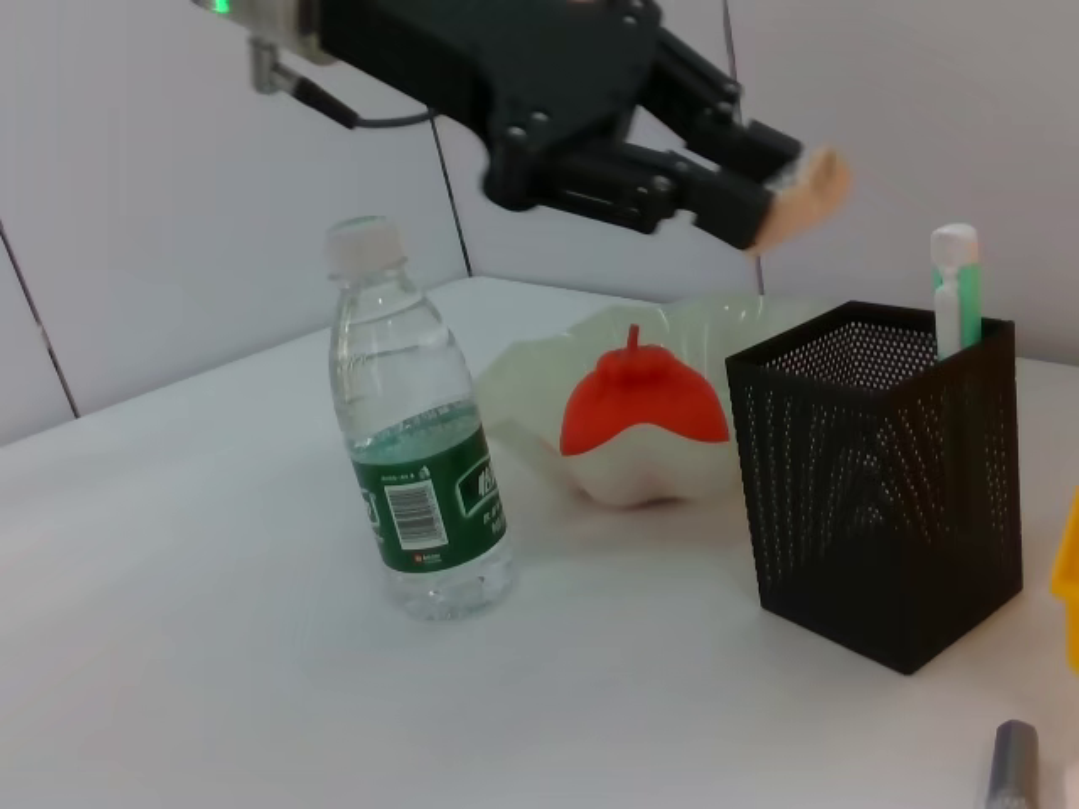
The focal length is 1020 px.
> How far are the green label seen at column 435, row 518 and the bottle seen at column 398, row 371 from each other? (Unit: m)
0.065 meters
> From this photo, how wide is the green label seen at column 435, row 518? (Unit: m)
0.055 meters
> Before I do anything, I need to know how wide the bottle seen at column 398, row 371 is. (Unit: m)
0.057 meters
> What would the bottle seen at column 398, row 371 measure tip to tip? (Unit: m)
0.178 meters
